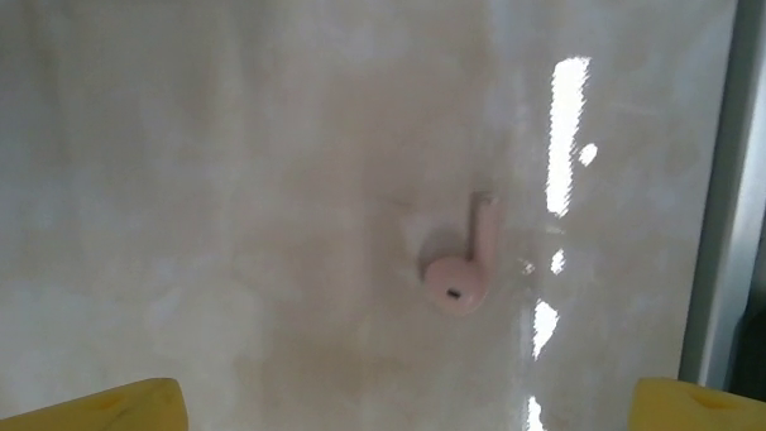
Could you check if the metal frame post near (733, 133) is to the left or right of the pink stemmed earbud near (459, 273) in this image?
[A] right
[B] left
A
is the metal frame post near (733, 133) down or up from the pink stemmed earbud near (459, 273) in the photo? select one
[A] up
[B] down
A
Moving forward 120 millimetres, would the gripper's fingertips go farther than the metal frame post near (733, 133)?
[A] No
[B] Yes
B
